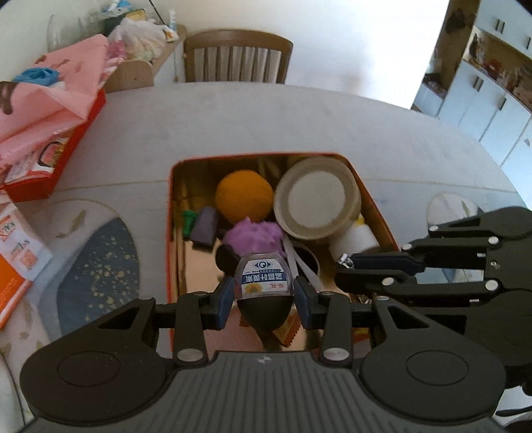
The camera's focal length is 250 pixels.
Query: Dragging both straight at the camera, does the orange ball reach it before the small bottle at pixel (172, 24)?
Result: yes
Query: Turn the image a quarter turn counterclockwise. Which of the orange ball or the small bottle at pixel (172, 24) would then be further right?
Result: the orange ball
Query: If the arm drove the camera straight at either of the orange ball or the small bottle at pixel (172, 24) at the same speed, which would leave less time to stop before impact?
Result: the orange ball
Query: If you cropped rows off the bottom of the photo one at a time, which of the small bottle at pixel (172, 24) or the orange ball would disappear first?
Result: the orange ball
